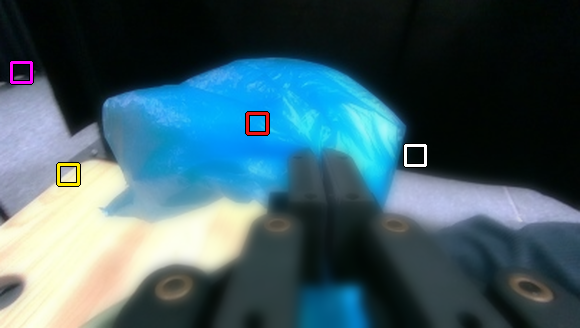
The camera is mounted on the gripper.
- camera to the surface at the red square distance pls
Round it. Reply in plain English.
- The image puts the surface at the red square at a depth of 5 inches.
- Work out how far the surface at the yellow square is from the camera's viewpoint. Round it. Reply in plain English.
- The estimated depth of the surface at the yellow square from the camera is 21 inches.
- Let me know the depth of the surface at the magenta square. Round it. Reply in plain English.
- The surface at the magenta square appears at a camera distance of 79 inches.
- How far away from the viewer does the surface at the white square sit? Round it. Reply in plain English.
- Along the camera's viewing axis, the surface at the white square is 52 inches out.
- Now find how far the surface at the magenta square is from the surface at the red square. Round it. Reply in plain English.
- The distance of the surface at the red square from the surface at the magenta square is about 102 inches.
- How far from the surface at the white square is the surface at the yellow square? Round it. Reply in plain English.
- A straight line from the surface at the yellow square to the surface at the white square would be 47 inches long.
